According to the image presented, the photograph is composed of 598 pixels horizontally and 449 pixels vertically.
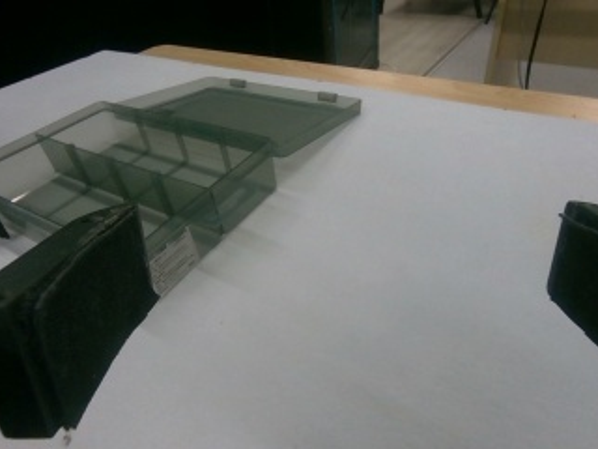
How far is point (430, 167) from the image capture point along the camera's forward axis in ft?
1.00

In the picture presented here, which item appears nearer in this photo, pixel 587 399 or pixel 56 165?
pixel 587 399

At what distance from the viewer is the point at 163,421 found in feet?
0.59

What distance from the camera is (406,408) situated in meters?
0.17

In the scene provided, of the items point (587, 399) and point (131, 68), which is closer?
point (587, 399)

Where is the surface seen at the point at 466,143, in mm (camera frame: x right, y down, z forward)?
(135, -66, 321)

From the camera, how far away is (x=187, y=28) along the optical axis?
1154 millimetres

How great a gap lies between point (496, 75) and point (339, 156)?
4.630 ft

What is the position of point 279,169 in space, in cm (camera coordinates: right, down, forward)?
(-1.5, -4.5, 33.0)

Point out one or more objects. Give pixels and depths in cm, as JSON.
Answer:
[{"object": "box", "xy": [109, 173], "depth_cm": 30.5}]

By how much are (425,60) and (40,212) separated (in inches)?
97.59

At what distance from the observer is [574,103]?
0.40m

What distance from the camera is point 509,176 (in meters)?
0.28

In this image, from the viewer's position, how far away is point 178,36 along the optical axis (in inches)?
44.31

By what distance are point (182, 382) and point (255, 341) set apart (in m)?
0.04

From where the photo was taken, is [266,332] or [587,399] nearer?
[587,399]

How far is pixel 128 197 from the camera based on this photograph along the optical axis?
1.025ft

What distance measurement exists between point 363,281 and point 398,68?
7.817ft
